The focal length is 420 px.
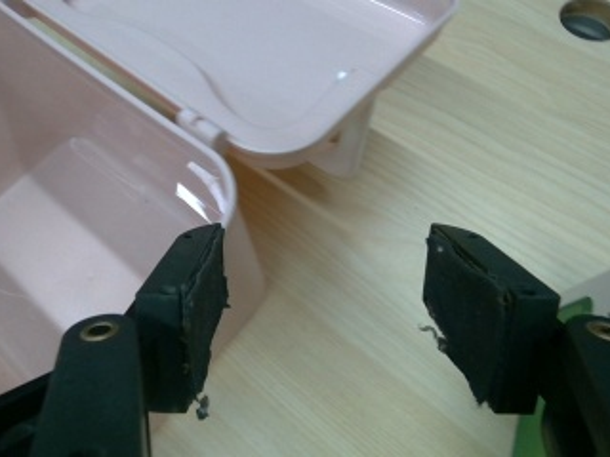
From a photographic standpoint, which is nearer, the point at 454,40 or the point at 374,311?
the point at 374,311

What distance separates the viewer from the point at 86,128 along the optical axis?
0.30 metres

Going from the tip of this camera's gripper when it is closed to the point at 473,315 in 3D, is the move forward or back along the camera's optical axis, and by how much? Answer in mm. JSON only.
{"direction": "back", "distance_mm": 32}

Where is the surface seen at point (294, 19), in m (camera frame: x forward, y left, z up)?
(0.233, 0.006, 0.118)

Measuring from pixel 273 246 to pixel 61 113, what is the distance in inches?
7.04

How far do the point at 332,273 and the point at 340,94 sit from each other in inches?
4.56

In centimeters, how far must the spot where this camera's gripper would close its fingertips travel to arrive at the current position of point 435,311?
3.2

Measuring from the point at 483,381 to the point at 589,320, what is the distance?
0.069 ft

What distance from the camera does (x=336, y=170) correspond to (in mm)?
281

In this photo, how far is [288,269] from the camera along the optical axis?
0.883 ft

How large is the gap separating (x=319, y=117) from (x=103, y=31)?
0.13 meters

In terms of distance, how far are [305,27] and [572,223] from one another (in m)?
0.21

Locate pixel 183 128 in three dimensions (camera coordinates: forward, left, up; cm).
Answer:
(16.9, 5.0, 4.1)

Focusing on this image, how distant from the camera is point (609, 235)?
0.27 m

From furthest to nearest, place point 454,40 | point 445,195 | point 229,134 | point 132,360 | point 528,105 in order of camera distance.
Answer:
1. point 454,40
2. point 528,105
3. point 445,195
4. point 229,134
5. point 132,360

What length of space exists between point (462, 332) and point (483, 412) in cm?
18.1

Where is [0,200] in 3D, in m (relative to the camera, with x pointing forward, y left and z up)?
(0.294, 0.224, 0.020)

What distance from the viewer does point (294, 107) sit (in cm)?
20.1

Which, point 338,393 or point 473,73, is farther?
point 473,73

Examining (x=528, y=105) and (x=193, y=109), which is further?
(x=528, y=105)

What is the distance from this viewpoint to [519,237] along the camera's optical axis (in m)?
0.27

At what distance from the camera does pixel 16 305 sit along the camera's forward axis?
26.3cm

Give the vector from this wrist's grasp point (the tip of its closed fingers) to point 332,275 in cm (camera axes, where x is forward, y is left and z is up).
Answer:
(15.4, -1.3, -2.2)

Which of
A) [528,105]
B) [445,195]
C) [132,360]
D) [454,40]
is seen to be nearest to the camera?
[132,360]

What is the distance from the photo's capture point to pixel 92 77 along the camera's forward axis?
0.18 meters

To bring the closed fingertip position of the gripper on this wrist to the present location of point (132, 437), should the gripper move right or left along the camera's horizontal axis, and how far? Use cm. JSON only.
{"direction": "left", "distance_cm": 2.5}

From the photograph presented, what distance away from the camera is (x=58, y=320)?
0.26m
